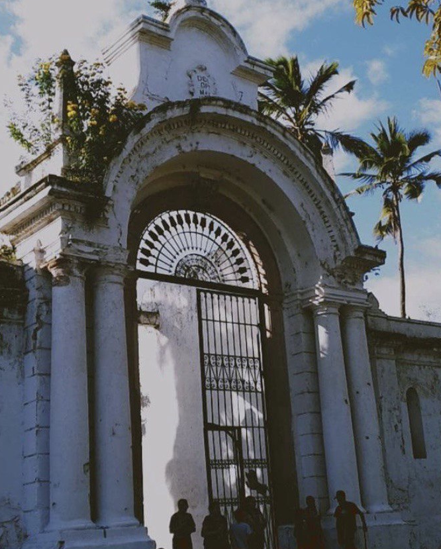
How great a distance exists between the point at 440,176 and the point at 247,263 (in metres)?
13.7

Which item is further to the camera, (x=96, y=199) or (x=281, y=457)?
(x=281, y=457)

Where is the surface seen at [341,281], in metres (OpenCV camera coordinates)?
(2.31, 0.13, 14.99)

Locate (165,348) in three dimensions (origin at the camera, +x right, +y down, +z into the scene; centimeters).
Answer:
(-132, 177, 1864)

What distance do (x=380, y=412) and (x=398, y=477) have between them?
1.37 meters

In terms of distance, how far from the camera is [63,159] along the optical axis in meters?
12.1

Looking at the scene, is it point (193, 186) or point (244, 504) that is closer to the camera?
point (244, 504)

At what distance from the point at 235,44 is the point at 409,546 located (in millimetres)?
9798

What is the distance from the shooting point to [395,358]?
17.0m

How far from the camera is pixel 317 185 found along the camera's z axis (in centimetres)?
1482

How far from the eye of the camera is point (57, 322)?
11.1 m

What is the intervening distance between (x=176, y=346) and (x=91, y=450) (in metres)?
7.61

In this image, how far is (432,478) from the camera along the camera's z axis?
1665 centimetres

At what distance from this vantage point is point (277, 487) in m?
14.0

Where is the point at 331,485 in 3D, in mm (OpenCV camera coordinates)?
(1962, 3724, 13778)

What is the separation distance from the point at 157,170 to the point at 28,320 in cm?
359

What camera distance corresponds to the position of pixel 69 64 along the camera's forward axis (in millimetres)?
12549

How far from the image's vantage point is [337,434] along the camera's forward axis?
1395cm

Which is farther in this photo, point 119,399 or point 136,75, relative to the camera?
point 136,75

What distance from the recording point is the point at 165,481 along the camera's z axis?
698 inches

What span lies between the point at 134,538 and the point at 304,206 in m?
7.04
